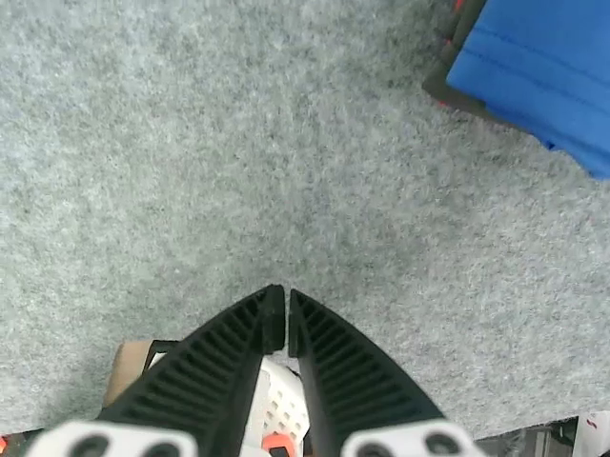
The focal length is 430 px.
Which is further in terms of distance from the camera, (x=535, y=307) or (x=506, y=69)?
(x=535, y=307)

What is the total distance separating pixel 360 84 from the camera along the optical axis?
0.184 metres

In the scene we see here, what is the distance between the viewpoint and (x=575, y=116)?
0.141 meters

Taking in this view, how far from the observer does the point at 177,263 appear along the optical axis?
0.224 meters

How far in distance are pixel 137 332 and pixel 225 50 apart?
16.1 cm

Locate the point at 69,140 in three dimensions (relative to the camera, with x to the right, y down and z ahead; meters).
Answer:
(-0.114, -0.041, 0.200)

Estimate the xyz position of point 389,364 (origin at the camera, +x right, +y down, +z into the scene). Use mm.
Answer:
(17, 31, 98)

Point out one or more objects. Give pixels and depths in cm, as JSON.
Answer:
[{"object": "blue shirt", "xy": [548, 68], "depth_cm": 13.3}]

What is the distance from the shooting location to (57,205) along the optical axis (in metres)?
0.214

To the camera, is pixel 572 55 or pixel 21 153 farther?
pixel 21 153

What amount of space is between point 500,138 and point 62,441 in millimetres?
189

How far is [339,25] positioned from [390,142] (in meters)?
0.053

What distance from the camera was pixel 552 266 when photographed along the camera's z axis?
218 mm

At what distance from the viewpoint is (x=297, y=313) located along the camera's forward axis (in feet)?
0.398

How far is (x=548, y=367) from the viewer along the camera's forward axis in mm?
242

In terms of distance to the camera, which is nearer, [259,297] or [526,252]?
[259,297]

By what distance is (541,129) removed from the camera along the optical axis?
0.149 metres

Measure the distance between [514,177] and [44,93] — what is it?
0.707 feet
